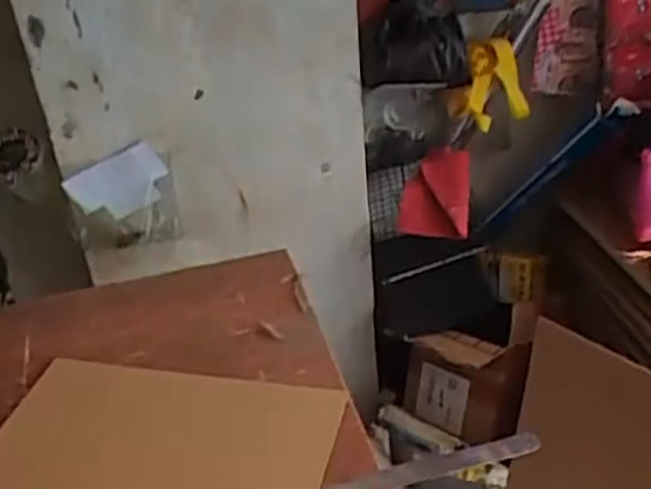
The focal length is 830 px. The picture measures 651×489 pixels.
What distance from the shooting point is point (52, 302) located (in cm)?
104.3

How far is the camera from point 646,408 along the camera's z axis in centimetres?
144.3

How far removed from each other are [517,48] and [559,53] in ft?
0.300

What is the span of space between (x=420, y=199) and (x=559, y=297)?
1.166 ft

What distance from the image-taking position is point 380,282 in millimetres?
1319

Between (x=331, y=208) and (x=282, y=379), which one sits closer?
(x=282, y=379)

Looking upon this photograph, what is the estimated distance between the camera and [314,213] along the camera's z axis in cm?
132.0

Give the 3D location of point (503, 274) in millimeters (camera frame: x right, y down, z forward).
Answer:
(306, 51, 1413)

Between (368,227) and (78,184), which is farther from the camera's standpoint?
(368,227)

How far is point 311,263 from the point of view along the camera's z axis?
1370 millimetres

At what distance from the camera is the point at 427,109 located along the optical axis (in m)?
1.390

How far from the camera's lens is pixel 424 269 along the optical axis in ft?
4.353

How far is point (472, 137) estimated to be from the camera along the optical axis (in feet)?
4.575

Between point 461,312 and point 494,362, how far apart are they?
14.0cm

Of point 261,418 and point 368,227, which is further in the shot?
point 368,227

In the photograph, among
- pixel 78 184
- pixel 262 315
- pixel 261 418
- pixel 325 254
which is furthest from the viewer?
pixel 325 254

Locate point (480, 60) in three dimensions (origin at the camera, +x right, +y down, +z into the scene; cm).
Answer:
(23.7, -28.1, 125.2)

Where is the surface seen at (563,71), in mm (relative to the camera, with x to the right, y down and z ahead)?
(395, -286, 1356)

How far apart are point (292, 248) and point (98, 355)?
17.53 inches

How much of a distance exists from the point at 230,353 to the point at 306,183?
1.320ft

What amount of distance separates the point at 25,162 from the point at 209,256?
309 millimetres

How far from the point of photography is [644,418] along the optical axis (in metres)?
1.451

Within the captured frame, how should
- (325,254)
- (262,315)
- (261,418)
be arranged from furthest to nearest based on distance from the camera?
1. (325,254)
2. (262,315)
3. (261,418)
